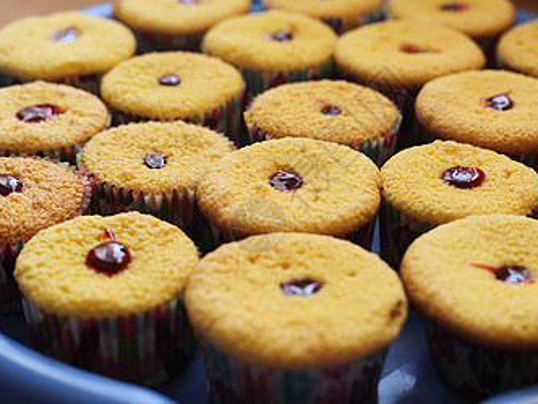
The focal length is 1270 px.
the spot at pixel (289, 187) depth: 47 cm.
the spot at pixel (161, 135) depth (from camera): 51 cm.
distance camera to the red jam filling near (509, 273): 43 cm.
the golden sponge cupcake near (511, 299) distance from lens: 41 cm.
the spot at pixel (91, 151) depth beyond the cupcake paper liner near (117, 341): 8 cm.
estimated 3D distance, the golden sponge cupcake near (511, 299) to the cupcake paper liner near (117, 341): 13 cm.
